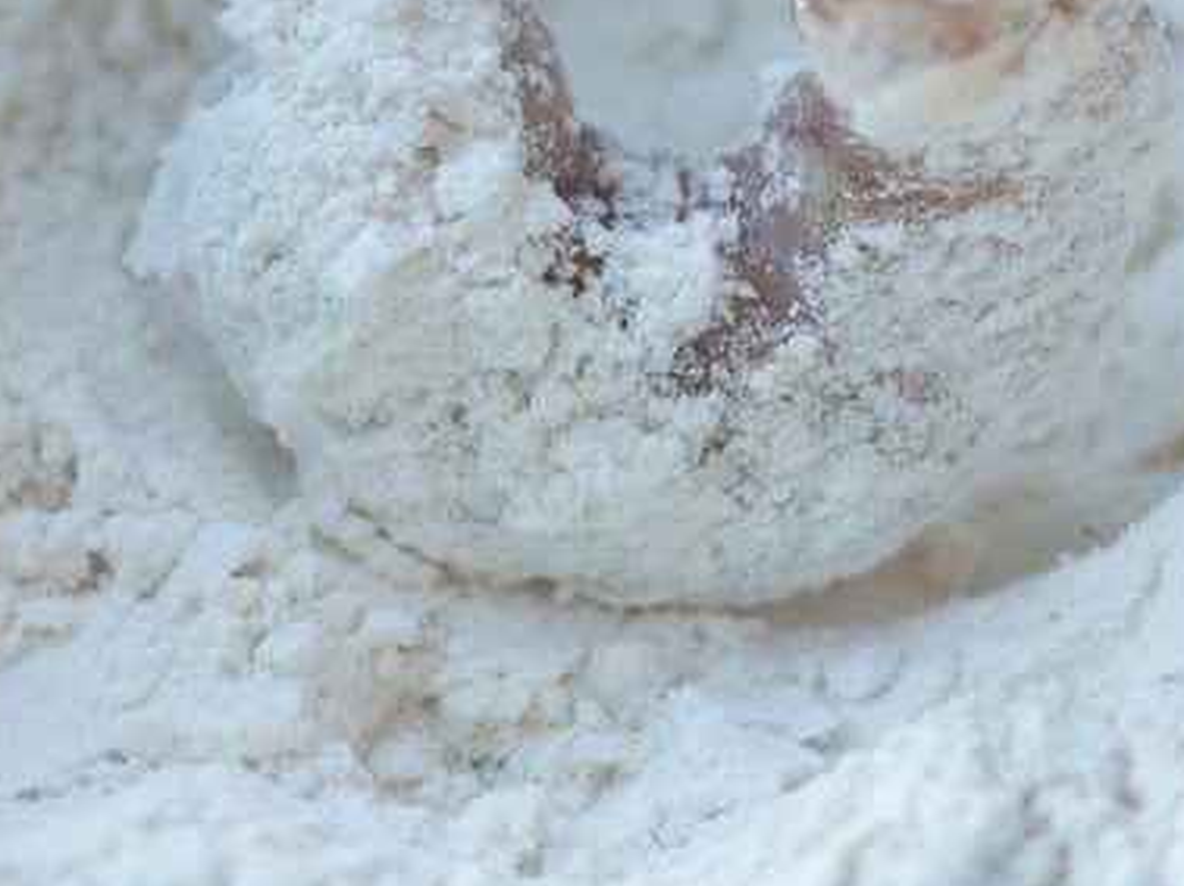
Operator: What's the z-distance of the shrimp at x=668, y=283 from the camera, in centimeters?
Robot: 26.2
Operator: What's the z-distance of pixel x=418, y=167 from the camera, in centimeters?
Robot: 26.2
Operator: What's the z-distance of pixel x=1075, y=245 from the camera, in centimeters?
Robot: 26.4
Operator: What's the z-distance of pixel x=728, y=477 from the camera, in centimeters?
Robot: 26.3
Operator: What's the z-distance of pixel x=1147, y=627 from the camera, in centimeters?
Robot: 25.3
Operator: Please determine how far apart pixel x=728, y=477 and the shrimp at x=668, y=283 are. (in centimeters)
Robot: 1.1
